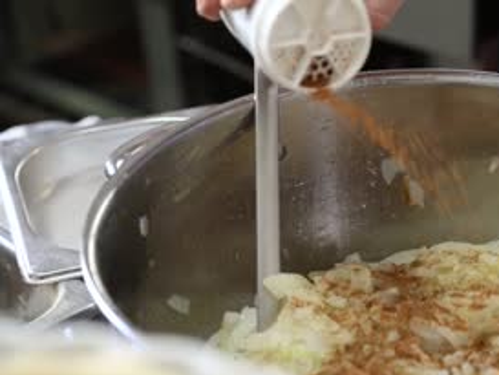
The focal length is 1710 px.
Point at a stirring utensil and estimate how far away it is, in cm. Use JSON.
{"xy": [267, 194], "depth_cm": 97.2}
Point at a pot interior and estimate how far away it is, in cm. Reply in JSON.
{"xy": [366, 214], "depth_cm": 108.2}
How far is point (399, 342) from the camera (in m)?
0.948
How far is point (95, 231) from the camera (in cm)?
88.7
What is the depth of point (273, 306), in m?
0.999
